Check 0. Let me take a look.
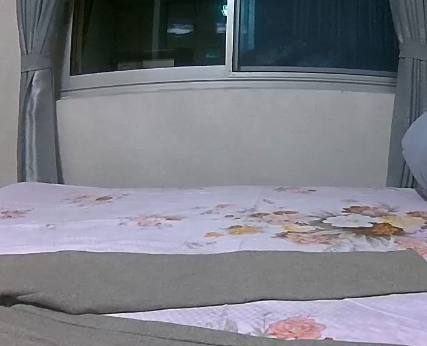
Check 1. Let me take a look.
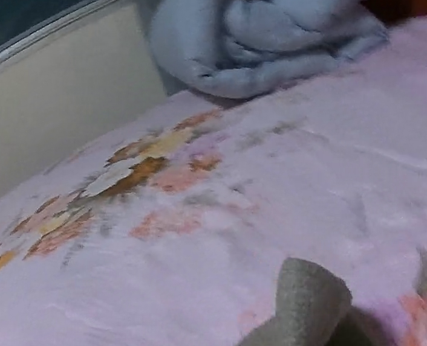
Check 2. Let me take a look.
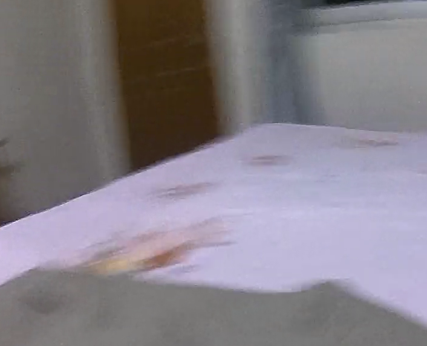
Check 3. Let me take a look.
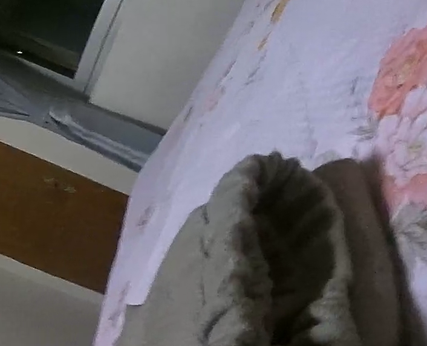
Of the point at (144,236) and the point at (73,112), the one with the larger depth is the point at (73,112).
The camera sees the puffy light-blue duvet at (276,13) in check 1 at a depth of 0.84 metres.
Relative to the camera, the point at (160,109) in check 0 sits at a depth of 2.03 metres.
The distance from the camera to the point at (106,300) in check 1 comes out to 0.42 metres.
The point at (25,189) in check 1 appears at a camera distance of 1.15 metres.
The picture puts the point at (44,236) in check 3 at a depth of 2.48 metres.
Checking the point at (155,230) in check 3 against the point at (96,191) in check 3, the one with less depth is the point at (155,230) in check 3.
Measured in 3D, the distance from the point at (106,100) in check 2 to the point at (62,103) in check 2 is 0.31 metres.
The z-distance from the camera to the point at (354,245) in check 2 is 0.49 metres.
